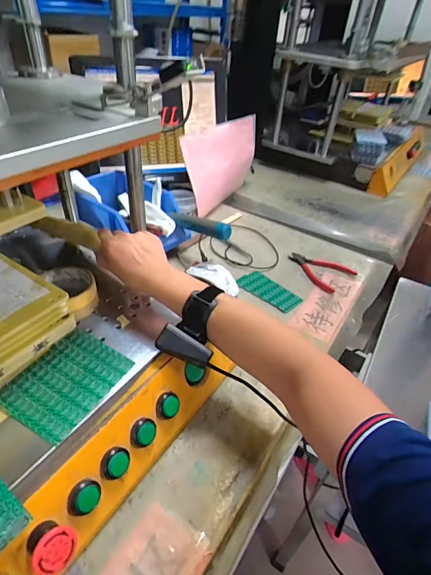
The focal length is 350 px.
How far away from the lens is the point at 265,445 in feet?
1.502

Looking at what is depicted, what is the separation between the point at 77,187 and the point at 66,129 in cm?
39.5

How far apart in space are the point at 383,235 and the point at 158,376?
0.755 meters

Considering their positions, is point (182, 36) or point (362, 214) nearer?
point (362, 214)

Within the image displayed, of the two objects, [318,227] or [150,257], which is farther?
[318,227]

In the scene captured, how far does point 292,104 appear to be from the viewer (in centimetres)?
164.2

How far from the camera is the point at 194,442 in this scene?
1.499 feet

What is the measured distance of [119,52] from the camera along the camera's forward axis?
0.420 m

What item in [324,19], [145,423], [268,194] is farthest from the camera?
[324,19]

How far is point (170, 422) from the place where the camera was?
439 mm

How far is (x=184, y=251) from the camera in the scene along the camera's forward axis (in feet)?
2.642

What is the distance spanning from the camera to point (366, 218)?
3.267ft

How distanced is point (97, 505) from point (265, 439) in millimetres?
214

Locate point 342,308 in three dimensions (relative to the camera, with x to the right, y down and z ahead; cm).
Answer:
(24.5, 3.9, 67.8)

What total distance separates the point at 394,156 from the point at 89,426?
125.4 centimetres

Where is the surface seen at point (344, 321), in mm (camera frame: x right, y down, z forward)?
(239, 62, 652)

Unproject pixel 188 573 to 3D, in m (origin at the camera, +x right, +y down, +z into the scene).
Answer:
(-0.027, 0.284, 0.350)

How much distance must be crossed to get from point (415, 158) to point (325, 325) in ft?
3.422

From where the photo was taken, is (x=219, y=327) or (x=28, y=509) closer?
(x=28, y=509)

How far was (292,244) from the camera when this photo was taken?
84.7cm

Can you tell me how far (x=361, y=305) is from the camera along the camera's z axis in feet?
2.384

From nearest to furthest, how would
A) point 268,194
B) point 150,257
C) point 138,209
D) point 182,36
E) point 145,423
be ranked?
point 145,423 < point 150,257 < point 138,209 < point 268,194 < point 182,36

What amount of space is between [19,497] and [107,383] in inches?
5.25
